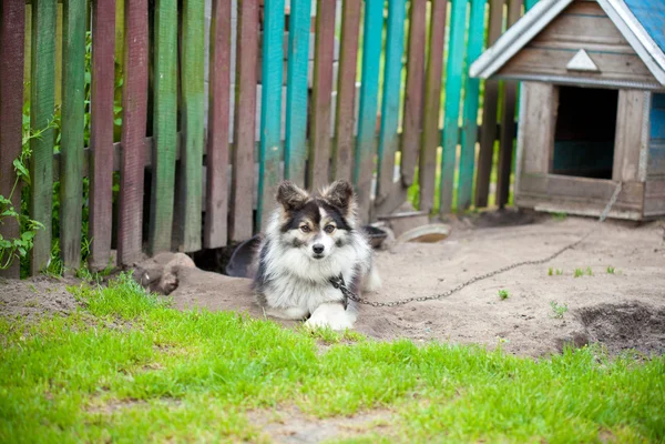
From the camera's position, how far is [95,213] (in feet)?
19.8

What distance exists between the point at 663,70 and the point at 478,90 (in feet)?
6.83

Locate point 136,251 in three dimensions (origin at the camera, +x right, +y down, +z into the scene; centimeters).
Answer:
(-149, 22, 638)

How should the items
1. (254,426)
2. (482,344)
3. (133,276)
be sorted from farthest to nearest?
(133,276)
(482,344)
(254,426)

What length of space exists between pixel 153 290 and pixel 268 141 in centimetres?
171

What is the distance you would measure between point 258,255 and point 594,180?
12.7 ft

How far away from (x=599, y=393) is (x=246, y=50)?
4008 mm

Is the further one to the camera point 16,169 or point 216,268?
point 216,268

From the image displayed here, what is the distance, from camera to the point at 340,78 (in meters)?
7.69

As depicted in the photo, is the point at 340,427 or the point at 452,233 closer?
the point at 340,427

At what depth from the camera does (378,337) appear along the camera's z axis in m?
5.29

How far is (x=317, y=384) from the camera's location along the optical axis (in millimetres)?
4234

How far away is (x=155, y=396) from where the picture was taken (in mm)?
4086

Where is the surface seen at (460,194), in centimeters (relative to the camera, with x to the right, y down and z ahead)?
(140, -30, 920)

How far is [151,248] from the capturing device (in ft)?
21.4

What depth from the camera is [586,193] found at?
8398mm

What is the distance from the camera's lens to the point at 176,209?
6758mm

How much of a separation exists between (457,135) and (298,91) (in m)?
2.35

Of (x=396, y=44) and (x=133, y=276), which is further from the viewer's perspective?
(x=396, y=44)

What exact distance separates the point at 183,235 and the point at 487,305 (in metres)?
2.46

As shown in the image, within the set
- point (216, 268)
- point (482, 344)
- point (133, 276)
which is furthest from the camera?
point (216, 268)

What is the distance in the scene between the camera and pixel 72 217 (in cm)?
593

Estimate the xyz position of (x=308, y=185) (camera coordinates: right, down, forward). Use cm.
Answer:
(-22, -33, 768)
